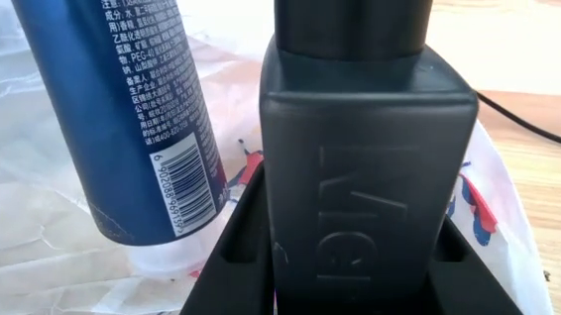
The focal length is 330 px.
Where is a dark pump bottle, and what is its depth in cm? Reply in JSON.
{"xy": [368, 104], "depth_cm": 5.2}
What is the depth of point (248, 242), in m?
0.087
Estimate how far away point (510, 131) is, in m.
0.282
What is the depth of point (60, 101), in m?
0.095
